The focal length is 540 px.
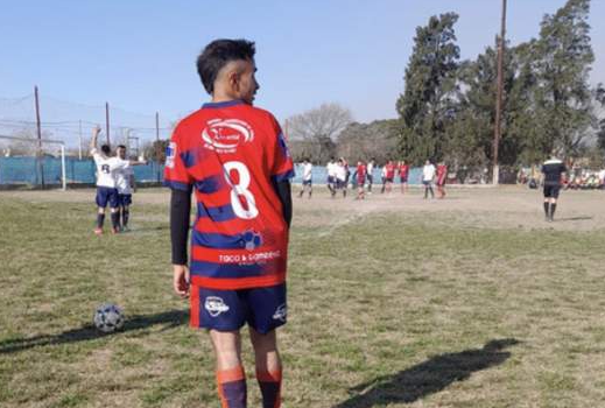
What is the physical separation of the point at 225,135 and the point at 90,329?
3191mm

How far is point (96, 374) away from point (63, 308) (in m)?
2.04

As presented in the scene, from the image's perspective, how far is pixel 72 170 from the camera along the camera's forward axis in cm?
3749

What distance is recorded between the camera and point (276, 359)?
9.93 feet

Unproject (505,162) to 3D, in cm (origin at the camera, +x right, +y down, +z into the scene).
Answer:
(2001, -413, 5580)

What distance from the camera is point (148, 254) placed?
30.5ft

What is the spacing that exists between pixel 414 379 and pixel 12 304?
14.1ft

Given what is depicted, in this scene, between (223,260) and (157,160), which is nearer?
(223,260)

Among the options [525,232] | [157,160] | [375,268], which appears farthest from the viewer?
[157,160]

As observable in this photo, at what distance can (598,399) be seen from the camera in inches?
149

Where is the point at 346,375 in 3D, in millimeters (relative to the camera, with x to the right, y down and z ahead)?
(320, 1265, 4064)

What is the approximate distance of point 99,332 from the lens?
4903 mm

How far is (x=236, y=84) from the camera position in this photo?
2813 mm

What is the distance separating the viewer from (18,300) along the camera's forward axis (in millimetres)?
5934

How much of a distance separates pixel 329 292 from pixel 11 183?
105ft

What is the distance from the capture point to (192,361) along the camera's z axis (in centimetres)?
425

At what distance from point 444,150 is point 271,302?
5659 centimetres

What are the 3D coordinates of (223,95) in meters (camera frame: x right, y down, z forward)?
(-0.42, -0.57, 2.81)

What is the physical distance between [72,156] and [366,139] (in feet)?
162

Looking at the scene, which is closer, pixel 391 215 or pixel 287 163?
pixel 287 163

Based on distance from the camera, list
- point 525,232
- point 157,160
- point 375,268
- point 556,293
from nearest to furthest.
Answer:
point 556,293, point 375,268, point 525,232, point 157,160

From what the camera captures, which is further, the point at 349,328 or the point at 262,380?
the point at 349,328

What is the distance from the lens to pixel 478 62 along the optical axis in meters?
55.9
